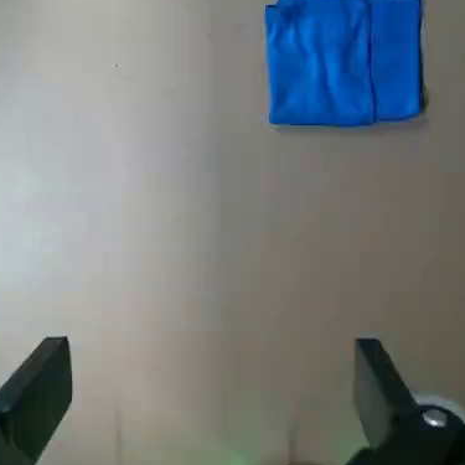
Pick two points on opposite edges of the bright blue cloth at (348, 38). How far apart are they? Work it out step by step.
True size ≈ 16.9 cm
Edges: (268, 41), (419, 36)
Size in pixels = √((419 − 268)² + (41 − 36)²) = 151 px
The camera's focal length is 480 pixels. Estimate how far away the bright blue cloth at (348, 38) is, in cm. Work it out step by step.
Depth = focal length × true size / size in pixels = 480 × 16.9 / 151 = 53.7 cm
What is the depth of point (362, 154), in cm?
56.4
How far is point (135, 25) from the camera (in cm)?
55.6
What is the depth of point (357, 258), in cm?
58.6
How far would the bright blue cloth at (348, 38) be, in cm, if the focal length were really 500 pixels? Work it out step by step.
Depth = focal length × true size / size in pixels = 500 × 16.9 / 151 = 56.0 cm
